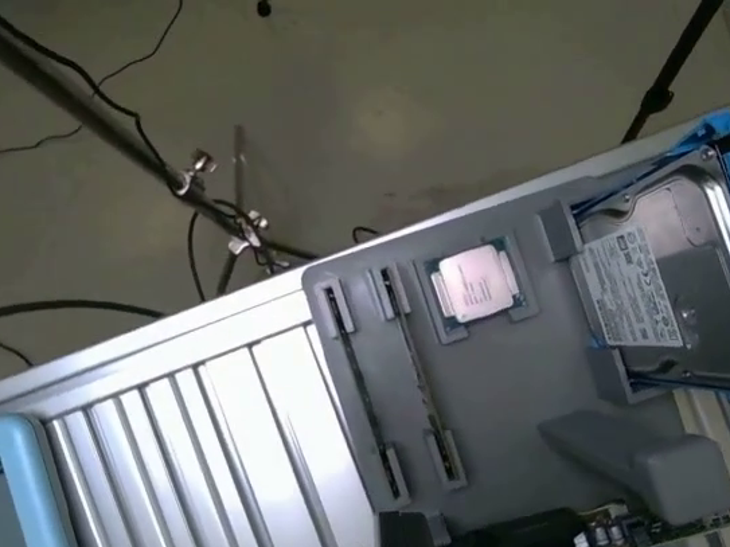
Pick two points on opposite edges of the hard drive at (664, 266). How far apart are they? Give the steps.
Physical size ≈ 9.8 cm
Edge pixels: (638, 183), (702, 384)
Size in the image = √((702 − 638)² + (384 − 183)²) = 211 px
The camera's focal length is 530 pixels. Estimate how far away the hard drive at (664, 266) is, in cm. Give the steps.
Distance from the camera = focal length × physical size ÷ size in the image = 530 × 9.8 ÷ 211 = 24.6 cm
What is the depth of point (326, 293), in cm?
32.0
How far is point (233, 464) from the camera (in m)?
0.351
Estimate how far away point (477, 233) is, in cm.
34.2
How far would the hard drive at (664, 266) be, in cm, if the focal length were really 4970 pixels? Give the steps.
Distance from the camera = focal length × physical size ÷ size in the image = 4970 × 9.8 ÷ 211 = 230.8 cm
